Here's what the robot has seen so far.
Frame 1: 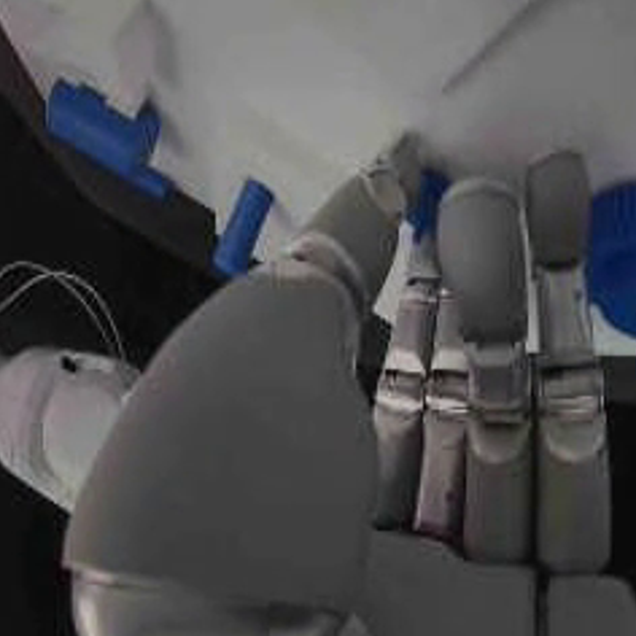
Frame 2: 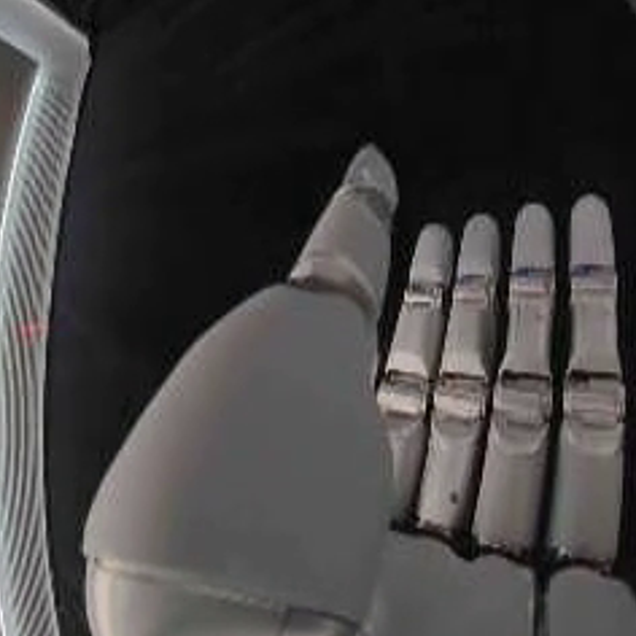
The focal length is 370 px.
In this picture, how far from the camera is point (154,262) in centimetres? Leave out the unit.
99.7

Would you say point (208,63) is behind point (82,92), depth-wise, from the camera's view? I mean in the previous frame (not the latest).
No

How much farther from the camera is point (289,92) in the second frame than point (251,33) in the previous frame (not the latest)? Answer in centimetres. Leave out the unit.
70.1

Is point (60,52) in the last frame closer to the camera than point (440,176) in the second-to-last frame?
No

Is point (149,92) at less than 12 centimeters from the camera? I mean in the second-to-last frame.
No

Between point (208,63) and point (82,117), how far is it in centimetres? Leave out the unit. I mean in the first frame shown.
9.4

